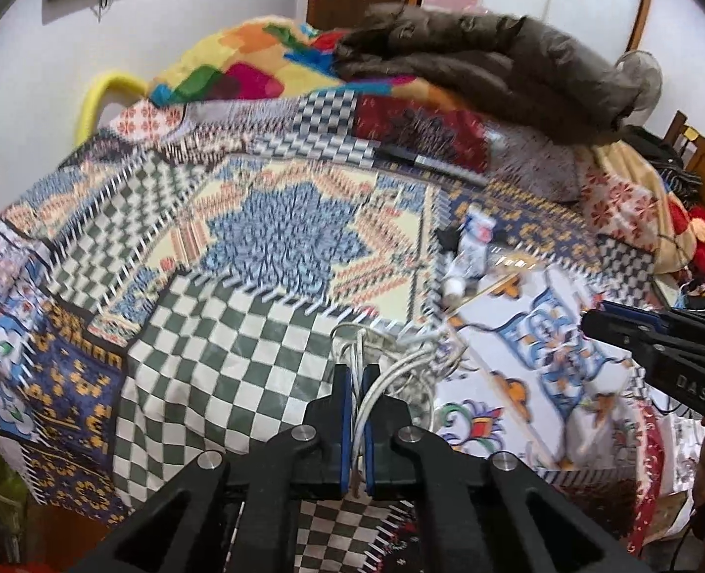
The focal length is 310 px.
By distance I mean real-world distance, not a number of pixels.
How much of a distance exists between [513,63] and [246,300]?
461mm

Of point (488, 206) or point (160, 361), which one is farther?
point (488, 206)

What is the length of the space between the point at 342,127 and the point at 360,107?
0.043 metres

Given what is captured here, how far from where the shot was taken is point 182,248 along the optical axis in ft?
0.724

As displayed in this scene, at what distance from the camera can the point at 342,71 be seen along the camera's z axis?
499 millimetres

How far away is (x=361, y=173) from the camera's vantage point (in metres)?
0.298

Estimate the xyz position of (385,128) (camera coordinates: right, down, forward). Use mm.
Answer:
(48, -234, 406)

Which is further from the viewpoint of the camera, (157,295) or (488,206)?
(488,206)

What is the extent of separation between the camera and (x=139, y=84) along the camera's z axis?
2.273 feet

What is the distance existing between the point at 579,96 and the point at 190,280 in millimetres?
482

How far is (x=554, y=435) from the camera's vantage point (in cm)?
15.2

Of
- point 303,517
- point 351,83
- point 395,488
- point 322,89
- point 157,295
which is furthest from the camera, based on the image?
point 322,89

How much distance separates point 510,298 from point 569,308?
6.7 centimetres

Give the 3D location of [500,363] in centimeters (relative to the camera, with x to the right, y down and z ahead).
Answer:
(9.9, 5.2, 18.3)

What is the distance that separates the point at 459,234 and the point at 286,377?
18.4 cm

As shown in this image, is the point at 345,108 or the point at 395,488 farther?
the point at 345,108

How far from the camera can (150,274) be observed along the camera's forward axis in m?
0.203

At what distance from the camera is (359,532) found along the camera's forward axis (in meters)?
0.152

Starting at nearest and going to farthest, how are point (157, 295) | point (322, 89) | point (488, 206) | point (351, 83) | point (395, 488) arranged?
1. point (395, 488)
2. point (157, 295)
3. point (488, 206)
4. point (351, 83)
5. point (322, 89)

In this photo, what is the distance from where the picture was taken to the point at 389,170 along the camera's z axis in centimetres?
30.6

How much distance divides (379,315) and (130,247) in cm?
22.4

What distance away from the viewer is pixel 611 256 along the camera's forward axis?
320 mm

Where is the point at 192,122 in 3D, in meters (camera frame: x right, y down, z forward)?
(-0.315, -0.324, 0.473)
